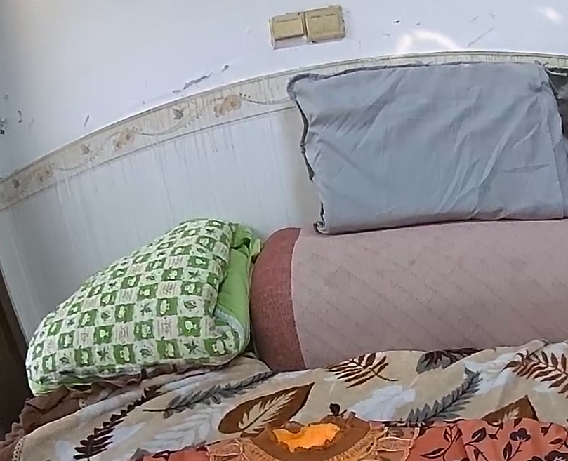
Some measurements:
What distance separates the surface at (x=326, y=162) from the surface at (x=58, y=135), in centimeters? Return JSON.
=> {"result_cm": 80.1}
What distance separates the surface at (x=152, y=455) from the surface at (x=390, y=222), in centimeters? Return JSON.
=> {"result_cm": 62.8}
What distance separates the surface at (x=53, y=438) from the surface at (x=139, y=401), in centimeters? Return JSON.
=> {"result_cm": 18.2}
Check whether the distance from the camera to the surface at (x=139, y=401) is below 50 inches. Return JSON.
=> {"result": true}
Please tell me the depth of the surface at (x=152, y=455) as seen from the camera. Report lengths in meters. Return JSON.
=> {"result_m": 0.535}
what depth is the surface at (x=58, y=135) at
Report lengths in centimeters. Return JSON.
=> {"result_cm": 114.1}
